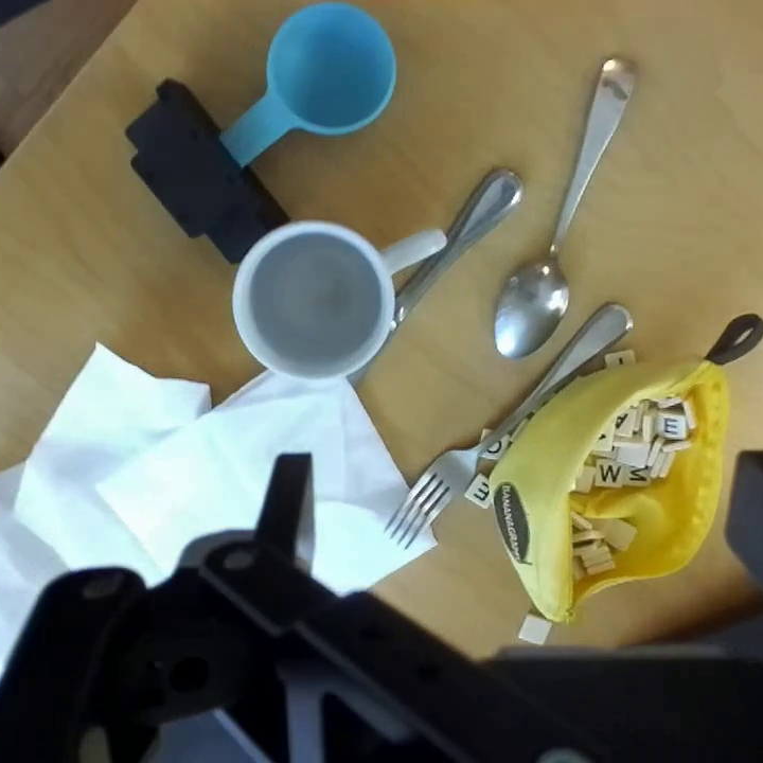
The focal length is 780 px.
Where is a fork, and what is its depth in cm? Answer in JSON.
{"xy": [443, 483], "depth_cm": 51.1}
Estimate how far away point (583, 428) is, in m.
0.465
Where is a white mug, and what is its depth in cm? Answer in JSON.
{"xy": [312, 282], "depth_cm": 44.2}
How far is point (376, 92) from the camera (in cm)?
45.1
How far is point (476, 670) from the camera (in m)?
0.086
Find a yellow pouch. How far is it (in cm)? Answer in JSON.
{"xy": [669, 510], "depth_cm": 50.0}
